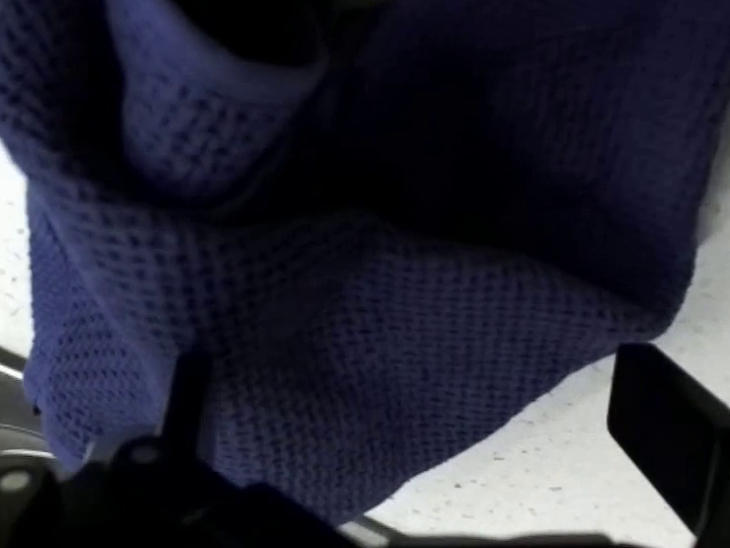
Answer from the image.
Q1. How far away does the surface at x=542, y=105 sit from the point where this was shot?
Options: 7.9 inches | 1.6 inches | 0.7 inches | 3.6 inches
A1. 7.9 inches

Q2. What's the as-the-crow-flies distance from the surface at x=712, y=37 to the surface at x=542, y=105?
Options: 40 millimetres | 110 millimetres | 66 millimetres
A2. 40 millimetres

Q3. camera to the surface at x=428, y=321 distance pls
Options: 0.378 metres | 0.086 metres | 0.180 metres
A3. 0.180 metres

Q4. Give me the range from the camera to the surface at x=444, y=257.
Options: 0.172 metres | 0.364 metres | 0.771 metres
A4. 0.172 metres

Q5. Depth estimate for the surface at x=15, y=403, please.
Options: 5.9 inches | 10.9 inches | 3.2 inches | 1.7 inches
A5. 10.9 inches

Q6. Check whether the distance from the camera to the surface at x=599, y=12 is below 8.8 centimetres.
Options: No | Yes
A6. No

